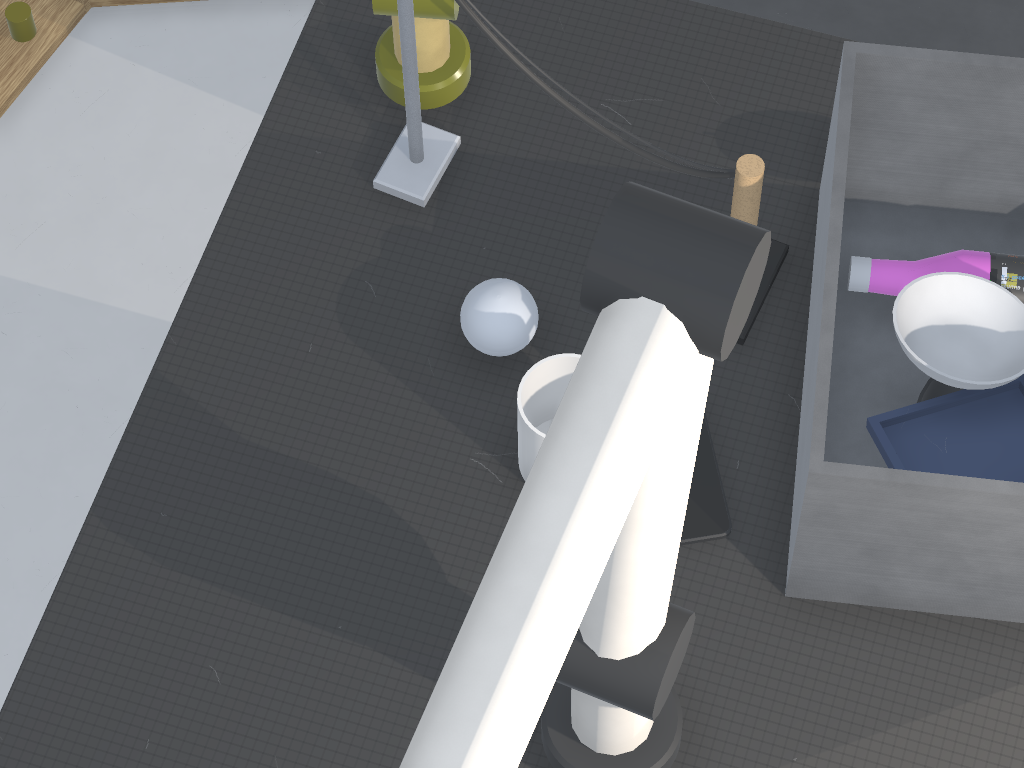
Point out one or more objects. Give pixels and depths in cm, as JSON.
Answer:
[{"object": "bowl", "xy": [961, 329], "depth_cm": 219.6}]

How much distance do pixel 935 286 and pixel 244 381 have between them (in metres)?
0.591

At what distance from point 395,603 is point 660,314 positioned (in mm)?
646

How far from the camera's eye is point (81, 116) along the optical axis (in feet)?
11.270

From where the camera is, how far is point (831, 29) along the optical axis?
111.82 inches

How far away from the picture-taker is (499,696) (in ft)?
5.034

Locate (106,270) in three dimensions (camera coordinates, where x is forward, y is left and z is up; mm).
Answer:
(3318, 514, 144)

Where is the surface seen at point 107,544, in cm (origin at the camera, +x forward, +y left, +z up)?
(216.8, 33.5, -13.3)

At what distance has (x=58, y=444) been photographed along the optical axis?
319.6 cm

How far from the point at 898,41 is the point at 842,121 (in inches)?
29.64

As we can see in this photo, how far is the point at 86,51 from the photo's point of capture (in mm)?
3487

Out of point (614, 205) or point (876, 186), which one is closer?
point (614, 205)

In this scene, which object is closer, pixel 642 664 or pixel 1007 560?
pixel 642 664

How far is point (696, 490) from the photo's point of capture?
7.145 feet

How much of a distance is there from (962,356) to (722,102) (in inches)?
14.18

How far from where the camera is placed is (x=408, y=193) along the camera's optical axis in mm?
2319

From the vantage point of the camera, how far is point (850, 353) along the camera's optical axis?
2247 mm

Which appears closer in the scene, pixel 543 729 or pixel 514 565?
pixel 514 565
